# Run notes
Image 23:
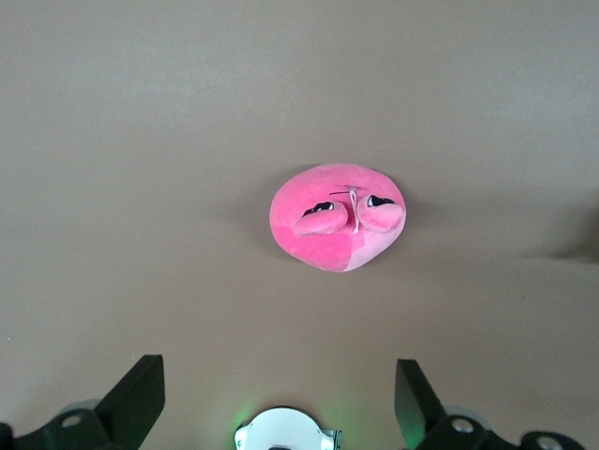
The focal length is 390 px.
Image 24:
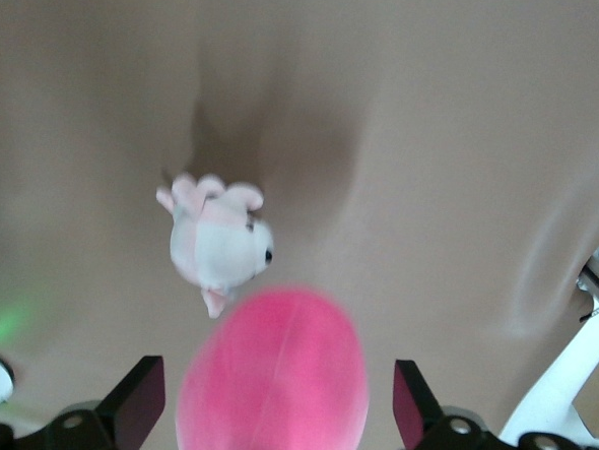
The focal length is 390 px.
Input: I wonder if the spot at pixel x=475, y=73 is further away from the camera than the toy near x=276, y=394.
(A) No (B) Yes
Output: B
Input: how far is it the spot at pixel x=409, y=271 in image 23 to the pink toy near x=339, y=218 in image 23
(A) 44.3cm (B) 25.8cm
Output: B
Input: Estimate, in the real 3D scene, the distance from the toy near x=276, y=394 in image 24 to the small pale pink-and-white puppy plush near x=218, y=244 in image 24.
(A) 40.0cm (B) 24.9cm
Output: B
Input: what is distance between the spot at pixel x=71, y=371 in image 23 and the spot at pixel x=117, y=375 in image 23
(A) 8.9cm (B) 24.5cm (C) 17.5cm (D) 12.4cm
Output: A
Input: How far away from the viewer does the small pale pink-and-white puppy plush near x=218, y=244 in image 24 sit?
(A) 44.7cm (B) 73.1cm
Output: A
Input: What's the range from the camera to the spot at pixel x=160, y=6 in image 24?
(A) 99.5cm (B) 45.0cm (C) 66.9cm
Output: B
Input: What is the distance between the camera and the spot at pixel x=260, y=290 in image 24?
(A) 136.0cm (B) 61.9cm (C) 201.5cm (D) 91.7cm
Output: B
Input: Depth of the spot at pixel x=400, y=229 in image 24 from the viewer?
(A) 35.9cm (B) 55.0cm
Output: B
